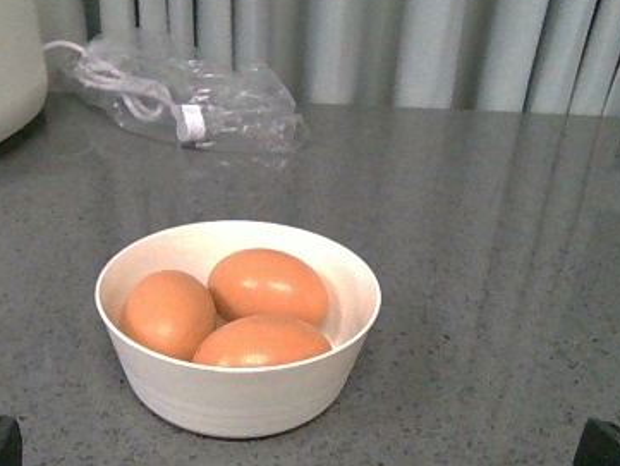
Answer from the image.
I'd like to know the distance between pixel 234,463 and pixel 294,117. Use meters. Answer in JSON.
=> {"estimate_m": 0.373}
What's the 3D distance pixel 272,404 to pixel 382,239 (meters)? Answer in JSON.
=> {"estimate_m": 0.206}
Is pixel 67,313 farther from the camera than the white bowl at 241,382, or is it the other way around? Answer in JSON.
=> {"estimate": "pixel 67,313"}
